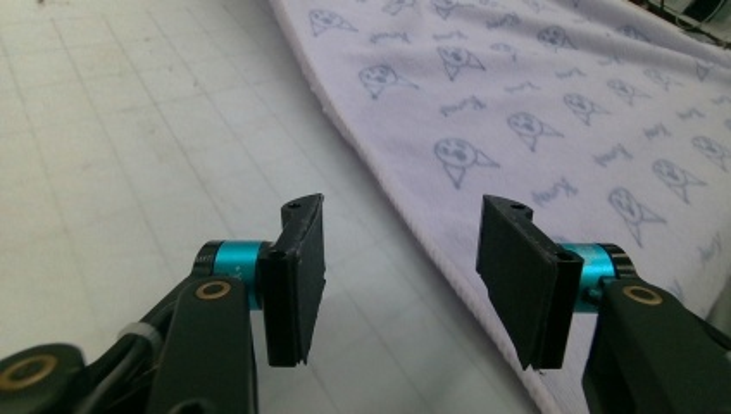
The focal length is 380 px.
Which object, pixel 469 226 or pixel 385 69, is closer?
pixel 469 226

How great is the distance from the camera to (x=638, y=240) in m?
0.162

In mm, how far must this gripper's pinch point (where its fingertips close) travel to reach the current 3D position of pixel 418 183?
40

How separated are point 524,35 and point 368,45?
0.443 feet

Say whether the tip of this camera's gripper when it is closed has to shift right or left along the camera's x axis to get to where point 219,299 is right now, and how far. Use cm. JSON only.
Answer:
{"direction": "left", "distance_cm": 3.4}

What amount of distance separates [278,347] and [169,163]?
9.0cm

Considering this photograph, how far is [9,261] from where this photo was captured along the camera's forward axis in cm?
9.9

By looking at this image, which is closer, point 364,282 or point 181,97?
point 364,282

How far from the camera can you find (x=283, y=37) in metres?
0.201

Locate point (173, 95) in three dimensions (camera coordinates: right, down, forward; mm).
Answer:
(-79, -46, 153)

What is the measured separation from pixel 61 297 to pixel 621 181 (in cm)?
22.9

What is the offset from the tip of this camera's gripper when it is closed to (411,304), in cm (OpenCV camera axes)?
(0.5, 2.3, 0.4)

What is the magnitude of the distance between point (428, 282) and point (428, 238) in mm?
15

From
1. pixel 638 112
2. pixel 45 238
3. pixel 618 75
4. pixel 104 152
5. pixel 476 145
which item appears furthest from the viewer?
pixel 618 75

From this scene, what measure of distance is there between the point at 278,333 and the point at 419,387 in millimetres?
51

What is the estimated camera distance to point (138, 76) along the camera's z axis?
15.5cm

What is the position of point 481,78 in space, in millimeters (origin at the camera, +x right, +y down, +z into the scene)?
(67, -74, 215)

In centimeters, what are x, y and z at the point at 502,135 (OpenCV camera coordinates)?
(6.8, -3.6, 18.7)

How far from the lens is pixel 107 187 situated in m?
0.119

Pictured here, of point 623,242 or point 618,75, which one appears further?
point 618,75

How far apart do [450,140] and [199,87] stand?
11.4cm

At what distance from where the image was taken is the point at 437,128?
0.177 m

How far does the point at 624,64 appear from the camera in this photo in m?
0.280

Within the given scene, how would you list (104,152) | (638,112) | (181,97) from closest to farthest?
(104,152) < (181,97) < (638,112)

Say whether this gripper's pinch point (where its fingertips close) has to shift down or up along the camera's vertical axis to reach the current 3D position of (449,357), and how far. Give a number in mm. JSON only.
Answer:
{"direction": "down", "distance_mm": 37}

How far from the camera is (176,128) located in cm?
14.2

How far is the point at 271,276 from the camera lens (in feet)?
0.225
